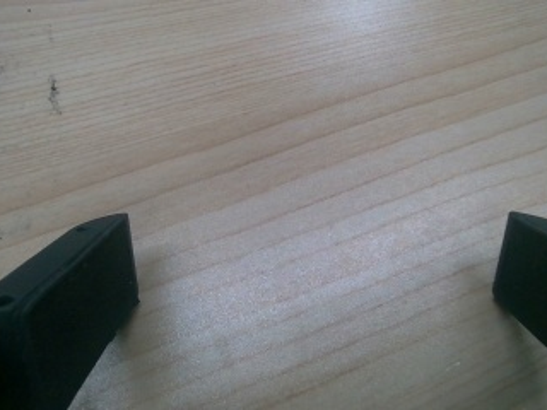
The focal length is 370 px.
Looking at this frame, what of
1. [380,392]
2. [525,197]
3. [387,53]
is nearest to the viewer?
[380,392]

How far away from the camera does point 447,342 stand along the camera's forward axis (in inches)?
3.65

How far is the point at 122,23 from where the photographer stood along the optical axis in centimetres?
14.4

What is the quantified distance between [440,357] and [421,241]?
30 mm

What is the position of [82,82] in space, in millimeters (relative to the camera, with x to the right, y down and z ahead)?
(-67, -43, 131)

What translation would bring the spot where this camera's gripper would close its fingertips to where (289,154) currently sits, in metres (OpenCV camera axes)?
(-0.005, -0.023, 0.003)

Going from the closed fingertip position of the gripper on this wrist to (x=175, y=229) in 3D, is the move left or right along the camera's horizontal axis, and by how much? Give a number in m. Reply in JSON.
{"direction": "left", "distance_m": 0.038}

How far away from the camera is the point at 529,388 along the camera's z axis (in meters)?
0.088

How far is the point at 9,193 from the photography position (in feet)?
0.367

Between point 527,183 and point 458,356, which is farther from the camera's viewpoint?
point 527,183

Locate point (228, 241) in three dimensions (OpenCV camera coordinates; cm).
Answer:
(-1.3, 1.0, 10.5)

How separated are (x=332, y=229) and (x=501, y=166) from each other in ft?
0.190

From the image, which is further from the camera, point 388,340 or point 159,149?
point 159,149

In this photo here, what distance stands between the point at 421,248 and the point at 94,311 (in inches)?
3.25

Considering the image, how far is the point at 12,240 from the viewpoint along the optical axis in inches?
4.16

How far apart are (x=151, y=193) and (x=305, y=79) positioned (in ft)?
0.215

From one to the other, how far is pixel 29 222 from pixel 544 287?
0.423 feet

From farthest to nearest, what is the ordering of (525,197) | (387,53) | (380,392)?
1. (387,53)
2. (525,197)
3. (380,392)

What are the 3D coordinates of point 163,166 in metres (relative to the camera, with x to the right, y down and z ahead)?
(-0.034, -0.012, 0.115)

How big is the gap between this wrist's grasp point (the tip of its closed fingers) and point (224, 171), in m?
0.031

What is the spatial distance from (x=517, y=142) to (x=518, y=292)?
62 mm

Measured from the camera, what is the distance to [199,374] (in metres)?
0.090

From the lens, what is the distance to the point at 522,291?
7.7 cm

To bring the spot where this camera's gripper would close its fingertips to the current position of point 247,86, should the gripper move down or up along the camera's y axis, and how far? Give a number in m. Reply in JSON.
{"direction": "up", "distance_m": 0.049}

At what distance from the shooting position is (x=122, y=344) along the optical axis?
9.3cm

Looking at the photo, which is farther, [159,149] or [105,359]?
[159,149]

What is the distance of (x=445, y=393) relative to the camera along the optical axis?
0.288 ft
